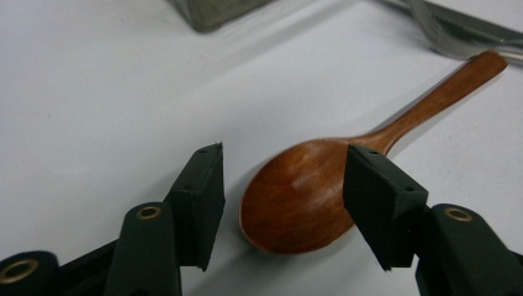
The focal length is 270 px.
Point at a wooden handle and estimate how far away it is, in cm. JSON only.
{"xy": [485, 65], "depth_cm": 16.3}
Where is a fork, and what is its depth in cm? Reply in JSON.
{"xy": [454, 46], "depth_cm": 16.6}
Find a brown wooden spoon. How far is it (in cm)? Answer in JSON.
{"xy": [295, 218], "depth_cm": 9.9}
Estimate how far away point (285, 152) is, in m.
0.115
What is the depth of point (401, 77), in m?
0.159
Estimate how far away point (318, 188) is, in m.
0.103
